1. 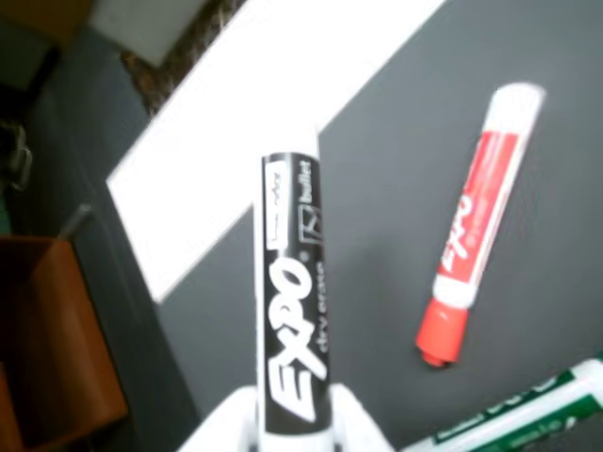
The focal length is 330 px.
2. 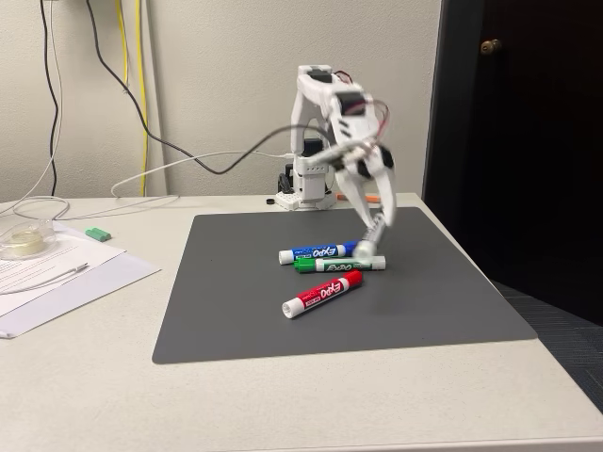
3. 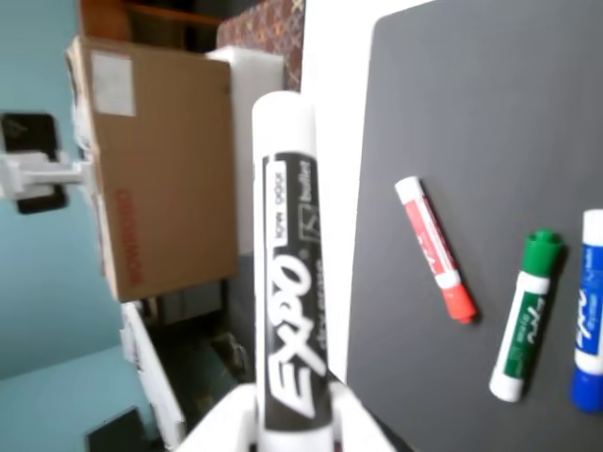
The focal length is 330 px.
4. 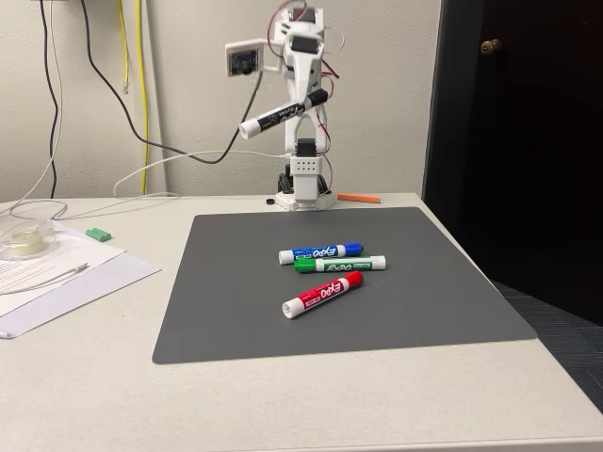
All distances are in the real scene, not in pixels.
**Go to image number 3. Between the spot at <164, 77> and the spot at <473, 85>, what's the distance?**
499 mm

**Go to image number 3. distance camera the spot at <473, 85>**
242 mm

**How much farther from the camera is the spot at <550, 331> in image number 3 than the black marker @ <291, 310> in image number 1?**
139 mm

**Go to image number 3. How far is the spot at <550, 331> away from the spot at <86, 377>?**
3759 mm

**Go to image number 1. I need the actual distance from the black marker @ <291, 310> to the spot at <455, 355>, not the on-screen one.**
91 mm

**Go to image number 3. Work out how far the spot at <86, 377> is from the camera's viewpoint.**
3029 mm

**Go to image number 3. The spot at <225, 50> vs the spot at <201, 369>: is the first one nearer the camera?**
yes

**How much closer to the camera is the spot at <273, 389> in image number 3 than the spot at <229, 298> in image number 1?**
128 mm

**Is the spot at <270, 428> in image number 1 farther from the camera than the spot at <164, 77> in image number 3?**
no

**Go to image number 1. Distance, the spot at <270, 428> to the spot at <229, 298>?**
156 mm

